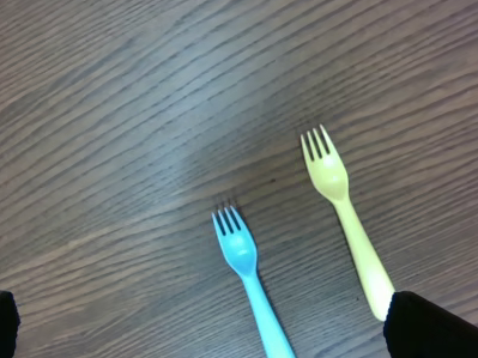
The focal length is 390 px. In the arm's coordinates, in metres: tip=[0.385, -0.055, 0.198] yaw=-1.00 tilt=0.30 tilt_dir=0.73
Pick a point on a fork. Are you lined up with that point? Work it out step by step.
Fork: pixel (235, 237)
Going straight down, the gripper lands at: (210, 182)
Gap right in the picture: about 0.019 m
Gap up in the picture: about -0.041 m
Picture right, in the arm's axes = (cos(yaw), sin(yaw)) = (cos(-1.00), sin(-1.00)) = (0.540, -0.841)
Picture up, in the arm's axes = (-sin(yaw), cos(yaw)) = (0.841, 0.540)
Move = gap right * picture right + gap up * picture up = 0.019 * (0.540, -0.841) + (-0.041) * (0.841, 0.540) = (-0.024, -0.038) m
Goal = tip + move = (0.385, -0.055) + (-0.024, -0.038) = (0.361, -0.093) m
Length of the move = sqrt((-0.024)^2 + (-0.038)^2) = 0.045 m
Lined up (within 0.02 m)? 0.045 >= 0.02, so no
